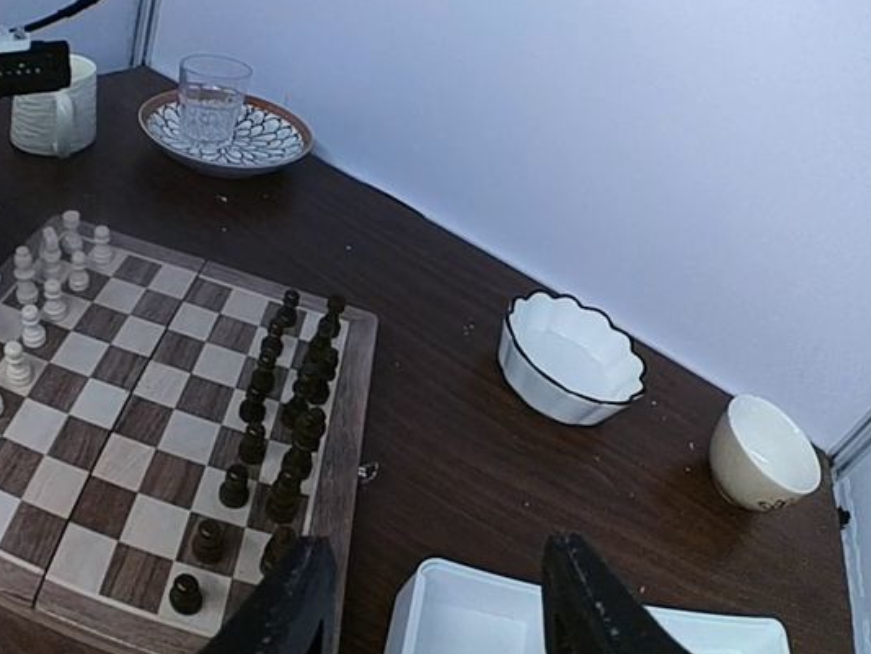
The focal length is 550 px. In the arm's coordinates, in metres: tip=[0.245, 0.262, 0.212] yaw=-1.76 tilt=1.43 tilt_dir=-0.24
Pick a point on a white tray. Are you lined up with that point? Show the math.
White tray: pixel (464, 635)
Going straight down, the gripper lands: below the picture
Gap right in the picture ~ 0.083 m
Gap up in the picture ~ 0.063 m
Picture right, in the arm's axes = (cos(yaw), sin(yaw)) = (cos(-1.76), sin(-1.76)) = (-0.188, -0.982)
Picture up, in the arm's axes = (-sin(yaw), cos(yaw)) = (0.982, -0.188)
Move = gap right * picture right + gap up * picture up = 0.083 * (-0.188, -0.982) + 0.063 * (0.982, -0.188) = (0.046, -0.093) m
Goal = tip + move = (0.245, 0.262) + (0.046, -0.093) = (0.291, 0.169) m
Distance to move = sqrt(0.046**2 + (-0.093)**2) = 0.104 m
Lined up (within 0.02 m)? 0.104 >= 0.02, so no
